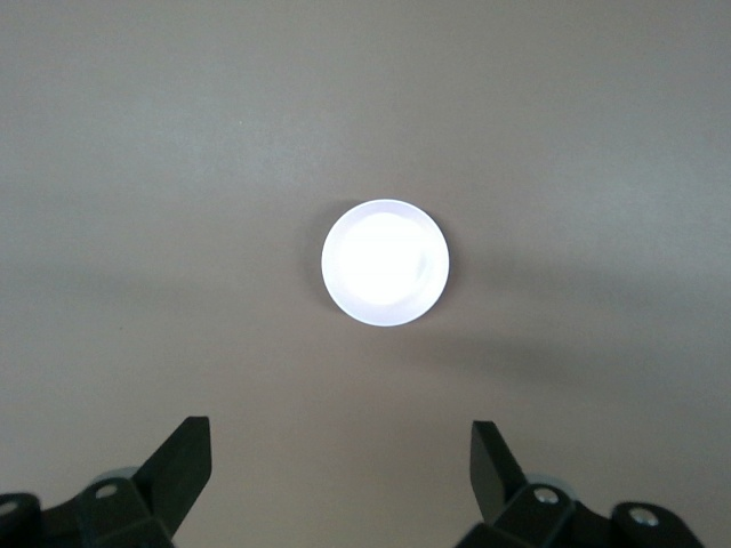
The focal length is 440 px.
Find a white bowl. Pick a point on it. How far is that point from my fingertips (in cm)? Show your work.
Where the fingertips would meet: at (341, 446), depth ≈ 16.4 cm
White bowl: at (384, 250), depth ≈ 44.8 cm
Ahead = object depth − fingertip depth = 44.8 − 16.4 = 28.4 cm
Right of the fingertips ≈ 2.6 cm
Down from the fingertips ≈ -9.1 cm
Distance = √(ahead² + right² + down²) = √(28.4² + 2.6² + (-9.1)²) = 29.9 cm
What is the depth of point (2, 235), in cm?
47.1
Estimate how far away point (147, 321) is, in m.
0.480
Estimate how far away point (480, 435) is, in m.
0.138
